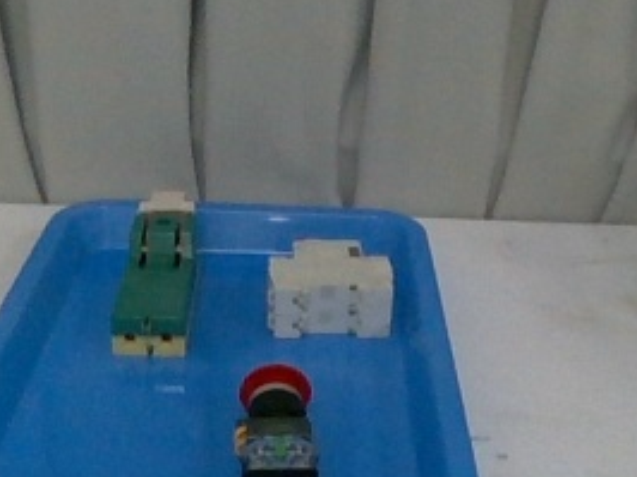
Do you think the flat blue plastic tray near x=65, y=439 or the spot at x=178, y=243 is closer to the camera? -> the flat blue plastic tray near x=65, y=439
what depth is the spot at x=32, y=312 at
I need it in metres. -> about 0.562 metres
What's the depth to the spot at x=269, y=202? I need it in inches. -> about 29.3 inches
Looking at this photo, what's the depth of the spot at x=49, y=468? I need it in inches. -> about 18.7 inches
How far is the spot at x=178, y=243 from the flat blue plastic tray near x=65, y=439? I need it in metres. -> about 0.159 metres
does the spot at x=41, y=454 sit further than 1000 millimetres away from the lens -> nope
